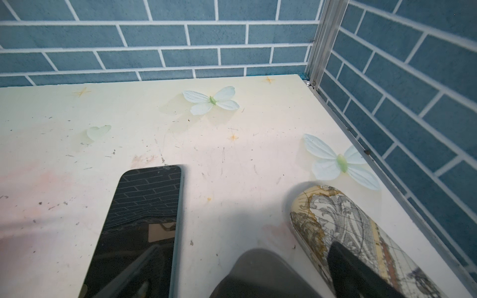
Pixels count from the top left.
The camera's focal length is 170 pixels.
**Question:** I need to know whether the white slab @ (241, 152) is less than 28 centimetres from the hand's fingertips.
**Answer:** Yes

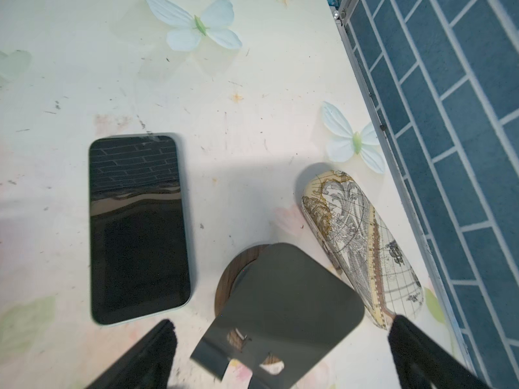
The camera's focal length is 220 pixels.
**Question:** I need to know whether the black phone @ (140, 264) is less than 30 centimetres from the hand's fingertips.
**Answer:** Yes

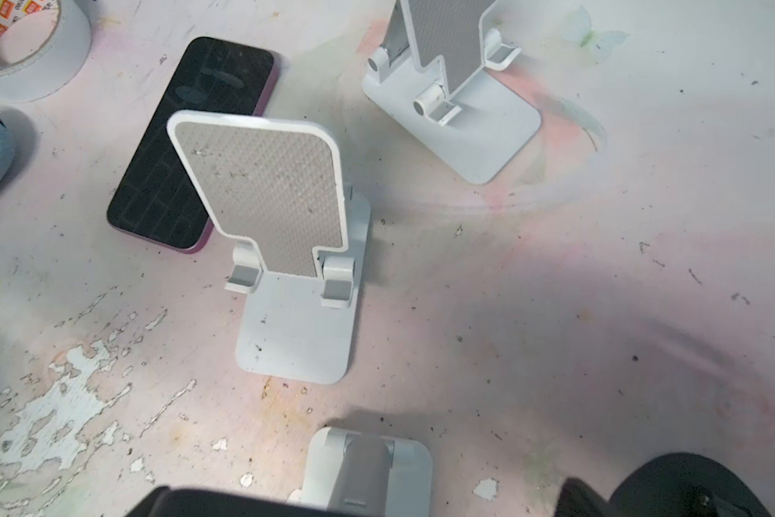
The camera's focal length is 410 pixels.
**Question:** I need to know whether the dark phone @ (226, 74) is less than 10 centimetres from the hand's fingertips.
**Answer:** No

